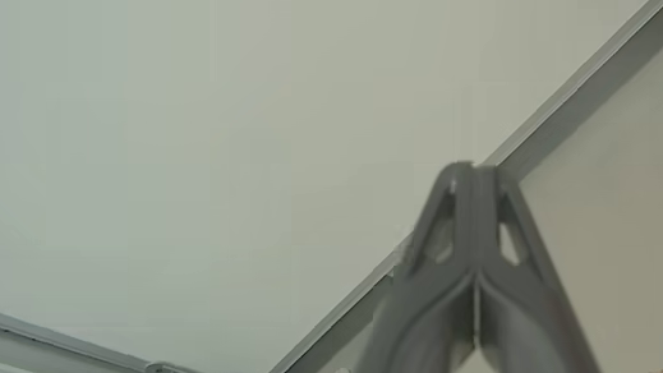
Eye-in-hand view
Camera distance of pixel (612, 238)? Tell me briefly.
By my estimate, pixel (612, 238) is 23.9 inches from the camera.
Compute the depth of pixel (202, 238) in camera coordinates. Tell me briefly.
The depth of pixel (202, 238) is 33.4 inches.
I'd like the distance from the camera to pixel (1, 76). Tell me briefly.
The camera is separated from pixel (1, 76) by 28.2 inches.
